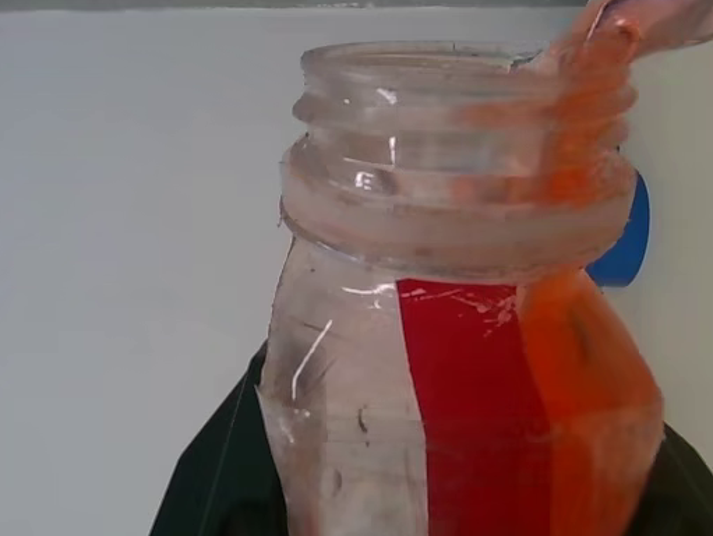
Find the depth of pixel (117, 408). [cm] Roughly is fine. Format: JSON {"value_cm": 54}
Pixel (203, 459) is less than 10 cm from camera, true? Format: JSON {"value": true}
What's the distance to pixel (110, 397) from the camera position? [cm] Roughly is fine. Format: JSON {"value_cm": 54}
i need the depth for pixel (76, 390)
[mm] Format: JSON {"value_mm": 549}
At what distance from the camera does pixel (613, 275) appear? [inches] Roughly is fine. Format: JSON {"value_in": 20}
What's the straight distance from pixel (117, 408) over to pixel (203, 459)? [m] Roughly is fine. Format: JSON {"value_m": 0.53}
